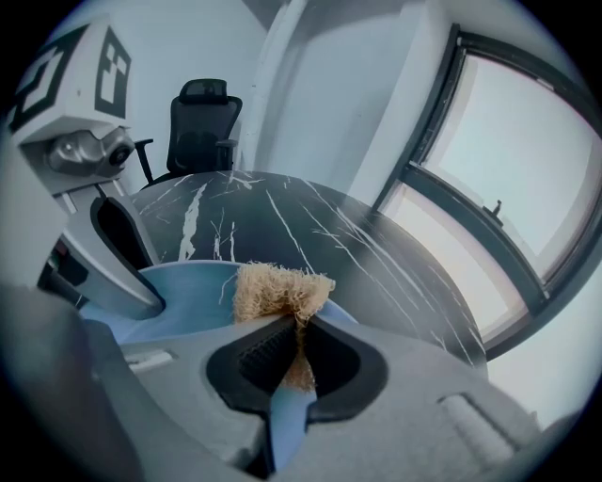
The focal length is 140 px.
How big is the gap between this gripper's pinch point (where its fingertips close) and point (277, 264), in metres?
0.069

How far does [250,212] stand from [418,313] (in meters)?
0.315

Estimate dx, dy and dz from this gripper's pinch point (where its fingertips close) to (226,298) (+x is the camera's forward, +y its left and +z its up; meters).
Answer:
(0.001, 0.058, 0.004)

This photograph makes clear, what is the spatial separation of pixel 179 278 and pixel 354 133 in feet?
1.982

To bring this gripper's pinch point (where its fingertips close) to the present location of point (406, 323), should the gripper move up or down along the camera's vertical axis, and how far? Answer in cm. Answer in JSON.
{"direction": "down", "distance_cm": 5.6}

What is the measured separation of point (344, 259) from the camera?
21.0cm

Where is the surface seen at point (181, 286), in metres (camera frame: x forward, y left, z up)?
(0.082, 0.088, -0.033)

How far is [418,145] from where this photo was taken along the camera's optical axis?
0.448 meters

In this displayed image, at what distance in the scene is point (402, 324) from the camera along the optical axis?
144 mm

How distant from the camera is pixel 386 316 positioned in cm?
14.9

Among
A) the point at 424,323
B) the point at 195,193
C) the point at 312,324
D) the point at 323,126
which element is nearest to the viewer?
the point at 312,324

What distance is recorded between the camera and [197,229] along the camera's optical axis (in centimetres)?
16.7

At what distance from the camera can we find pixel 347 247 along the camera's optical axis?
0.237 meters

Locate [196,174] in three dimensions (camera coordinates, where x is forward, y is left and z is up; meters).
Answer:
(0.296, 0.275, 0.172)

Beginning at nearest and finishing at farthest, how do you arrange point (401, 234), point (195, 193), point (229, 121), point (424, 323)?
point (424, 323) → point (195, 193) → point (401, 234) → point (229, 121)

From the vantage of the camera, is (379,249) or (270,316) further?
(379,249)

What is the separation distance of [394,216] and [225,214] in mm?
775

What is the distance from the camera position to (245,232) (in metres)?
0.191

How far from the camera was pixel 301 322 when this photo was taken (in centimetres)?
9.7

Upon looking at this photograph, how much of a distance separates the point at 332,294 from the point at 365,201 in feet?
1.879

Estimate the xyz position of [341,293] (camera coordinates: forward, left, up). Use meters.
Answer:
(0.161, -0.048, -0.063)

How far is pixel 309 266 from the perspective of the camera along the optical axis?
0.178 meters

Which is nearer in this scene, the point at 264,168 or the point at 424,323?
the point at 424,323

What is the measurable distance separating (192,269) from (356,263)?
207 millimetres

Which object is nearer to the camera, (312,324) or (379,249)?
(312,324)

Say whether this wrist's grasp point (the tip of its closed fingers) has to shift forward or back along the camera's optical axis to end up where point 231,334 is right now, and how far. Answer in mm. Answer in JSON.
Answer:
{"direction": "back", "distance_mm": 43}

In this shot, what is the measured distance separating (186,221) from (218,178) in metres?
0.191
